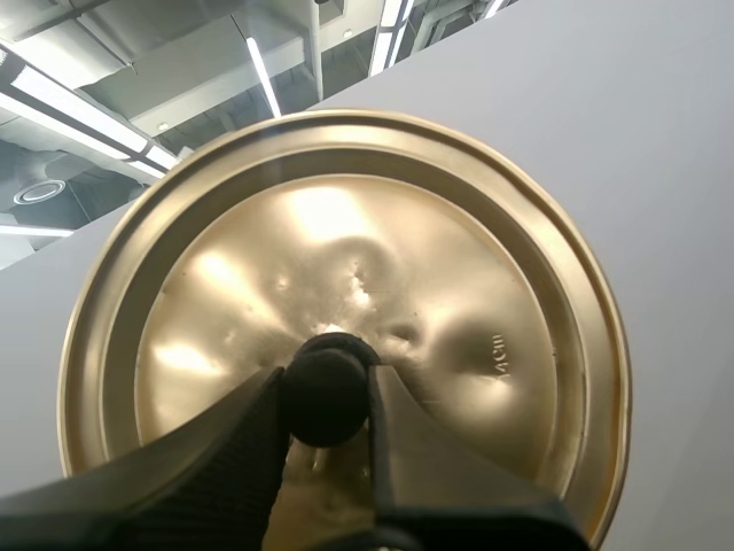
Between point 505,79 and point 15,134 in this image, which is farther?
point 15,134

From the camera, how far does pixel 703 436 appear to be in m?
0.38

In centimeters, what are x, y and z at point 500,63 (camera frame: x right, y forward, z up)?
(11.5, 40.0, 18.5)

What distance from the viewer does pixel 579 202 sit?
0.40 meters

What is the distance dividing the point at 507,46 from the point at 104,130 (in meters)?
1.63

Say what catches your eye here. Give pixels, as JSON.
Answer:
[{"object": "gold lid", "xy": [471, 264]}]

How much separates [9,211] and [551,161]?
6.466 feet

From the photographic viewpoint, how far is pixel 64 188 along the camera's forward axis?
5.496ft

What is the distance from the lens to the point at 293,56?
1680 mm

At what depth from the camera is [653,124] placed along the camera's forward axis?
40.5 cm

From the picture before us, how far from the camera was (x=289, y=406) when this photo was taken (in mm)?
116

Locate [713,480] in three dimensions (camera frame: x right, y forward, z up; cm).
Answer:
(29.2, 38.0, -18.1)

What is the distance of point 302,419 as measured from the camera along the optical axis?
0.381 feet

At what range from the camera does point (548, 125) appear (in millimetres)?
401

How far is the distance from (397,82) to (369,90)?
2.5cm

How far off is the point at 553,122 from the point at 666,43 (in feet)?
0.43

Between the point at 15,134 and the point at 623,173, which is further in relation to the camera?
the point at 15,134
